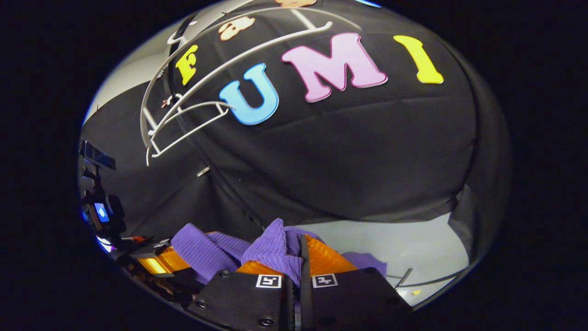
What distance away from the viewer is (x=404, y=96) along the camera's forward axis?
0.378 meters

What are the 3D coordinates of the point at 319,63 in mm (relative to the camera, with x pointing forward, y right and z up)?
(410, 90, 451)

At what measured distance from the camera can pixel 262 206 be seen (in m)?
1.057

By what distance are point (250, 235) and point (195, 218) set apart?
1.629ft

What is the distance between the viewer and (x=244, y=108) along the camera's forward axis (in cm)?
63.1

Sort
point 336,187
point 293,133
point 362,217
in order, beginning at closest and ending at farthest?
point 293,133 < point 336,187 < point 362,217

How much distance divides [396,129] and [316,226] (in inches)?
36.61

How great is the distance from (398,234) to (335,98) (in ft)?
3.234

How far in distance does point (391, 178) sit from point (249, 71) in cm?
89.4

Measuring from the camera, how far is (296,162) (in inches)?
29.31

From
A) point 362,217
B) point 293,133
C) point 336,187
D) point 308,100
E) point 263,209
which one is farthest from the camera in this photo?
point 263,209

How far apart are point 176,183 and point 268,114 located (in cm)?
84.6

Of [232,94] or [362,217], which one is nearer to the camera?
[232,94]

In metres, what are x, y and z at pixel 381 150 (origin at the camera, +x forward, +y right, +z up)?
(0.563, 0.377, 0.093)

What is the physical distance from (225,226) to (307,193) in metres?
0.732

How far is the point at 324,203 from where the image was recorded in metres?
0.883

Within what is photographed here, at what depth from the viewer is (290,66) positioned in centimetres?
44.8

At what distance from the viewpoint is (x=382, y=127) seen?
499mm

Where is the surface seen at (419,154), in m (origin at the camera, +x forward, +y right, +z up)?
(0.495, 0.568, 0.078)

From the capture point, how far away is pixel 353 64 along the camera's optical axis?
373 mm

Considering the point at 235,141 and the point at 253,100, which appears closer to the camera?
the point at 253,100

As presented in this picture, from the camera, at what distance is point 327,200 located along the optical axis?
0.856 m
